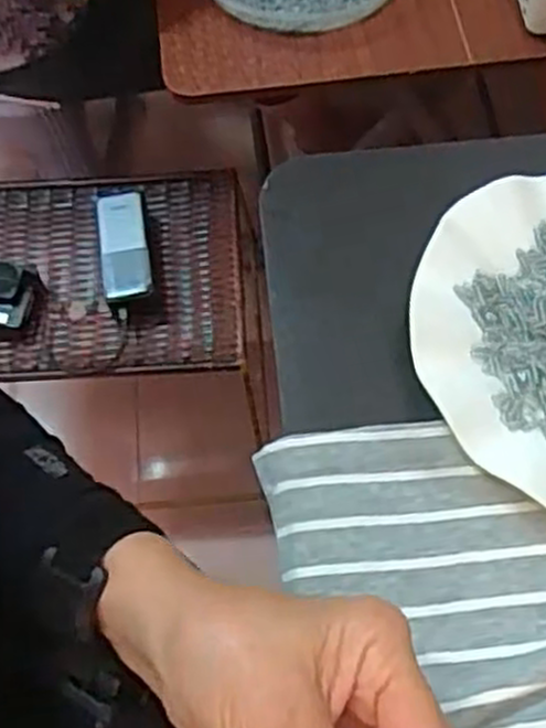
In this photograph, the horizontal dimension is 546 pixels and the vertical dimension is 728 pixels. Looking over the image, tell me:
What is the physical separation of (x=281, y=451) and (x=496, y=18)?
56.4 cm

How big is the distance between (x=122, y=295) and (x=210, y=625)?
0.619 metres

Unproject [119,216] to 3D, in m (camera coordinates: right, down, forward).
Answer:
(-0.168, -0.162, 0.913)

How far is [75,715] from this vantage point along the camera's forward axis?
0.355 metres

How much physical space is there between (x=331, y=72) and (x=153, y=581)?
0.586 metres

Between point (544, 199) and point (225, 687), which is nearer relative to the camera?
point (225, 687)

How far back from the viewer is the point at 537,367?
410mm

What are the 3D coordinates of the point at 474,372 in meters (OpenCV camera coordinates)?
(0.097, 0.003, 0.411)

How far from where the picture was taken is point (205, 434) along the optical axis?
49.00 inches

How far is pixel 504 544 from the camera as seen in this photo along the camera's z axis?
391 mm

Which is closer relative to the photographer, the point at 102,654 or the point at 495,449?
the point at 102,654

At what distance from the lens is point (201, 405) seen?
1233mm

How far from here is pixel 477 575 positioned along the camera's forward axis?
38.7cm

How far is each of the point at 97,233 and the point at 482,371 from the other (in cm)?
60.7

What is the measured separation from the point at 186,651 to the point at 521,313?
0.760 feet

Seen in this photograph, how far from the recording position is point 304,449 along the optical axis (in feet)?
1.334

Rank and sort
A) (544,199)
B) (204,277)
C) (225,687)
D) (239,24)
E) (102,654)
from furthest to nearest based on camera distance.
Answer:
1. (204,277)
2. (239,24)
3. (544,199)
4. (102,654)
5. (225,687)

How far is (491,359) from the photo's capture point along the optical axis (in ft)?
1.362

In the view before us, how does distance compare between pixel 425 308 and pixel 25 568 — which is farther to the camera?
pixel 425 308

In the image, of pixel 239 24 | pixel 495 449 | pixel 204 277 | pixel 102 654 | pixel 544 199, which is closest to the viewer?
pixel 102 654

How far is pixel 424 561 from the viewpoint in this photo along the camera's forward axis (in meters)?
0.390

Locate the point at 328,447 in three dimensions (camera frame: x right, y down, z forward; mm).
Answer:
(26, 38, 406)

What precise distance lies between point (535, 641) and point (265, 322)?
3.033ft
